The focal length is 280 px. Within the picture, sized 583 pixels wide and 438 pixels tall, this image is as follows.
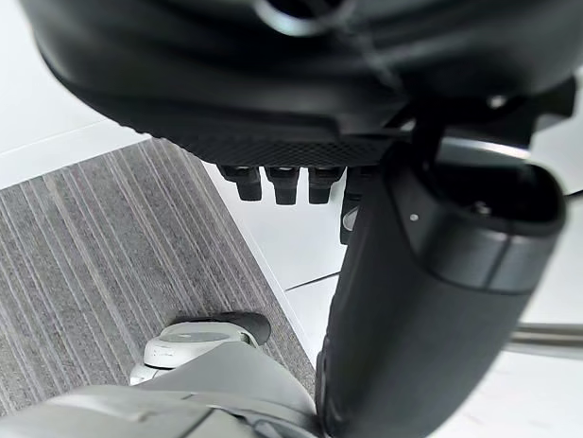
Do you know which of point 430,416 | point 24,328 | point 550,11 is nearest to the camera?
point 550,11

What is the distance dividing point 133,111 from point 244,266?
0.57 meters

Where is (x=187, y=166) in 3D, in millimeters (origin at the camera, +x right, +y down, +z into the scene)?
(-224, -112, 632)

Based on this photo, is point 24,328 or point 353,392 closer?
point 353,392

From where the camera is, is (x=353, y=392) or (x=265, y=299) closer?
(x=353, y=392)

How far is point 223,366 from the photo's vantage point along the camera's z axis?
0.11 m

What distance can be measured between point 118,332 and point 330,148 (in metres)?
0.61

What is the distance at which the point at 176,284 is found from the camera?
1.862ft

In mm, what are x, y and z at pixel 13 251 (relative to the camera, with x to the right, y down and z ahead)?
(-498, 58, 522)

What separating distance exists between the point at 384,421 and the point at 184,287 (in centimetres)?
56.6

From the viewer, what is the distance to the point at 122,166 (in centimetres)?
60.4

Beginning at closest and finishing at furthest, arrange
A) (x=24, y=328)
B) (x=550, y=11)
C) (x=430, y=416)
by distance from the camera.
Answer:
(x=550, y=11)
(x=430, y=416)
(x=24, y=328)

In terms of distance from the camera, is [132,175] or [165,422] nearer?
[165,422]

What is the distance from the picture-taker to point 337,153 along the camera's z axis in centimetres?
6.9

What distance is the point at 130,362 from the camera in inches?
20.46

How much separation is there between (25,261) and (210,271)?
1.048ft

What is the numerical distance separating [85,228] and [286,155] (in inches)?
24.51

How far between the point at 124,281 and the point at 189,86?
602mm

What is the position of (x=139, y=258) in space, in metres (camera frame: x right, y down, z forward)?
(-0.297, 0.078, 0.565)

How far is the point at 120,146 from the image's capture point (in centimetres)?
61.3

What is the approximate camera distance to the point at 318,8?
0.04 m

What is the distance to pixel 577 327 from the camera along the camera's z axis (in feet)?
0.26

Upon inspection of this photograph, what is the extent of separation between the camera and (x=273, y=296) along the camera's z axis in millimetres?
603
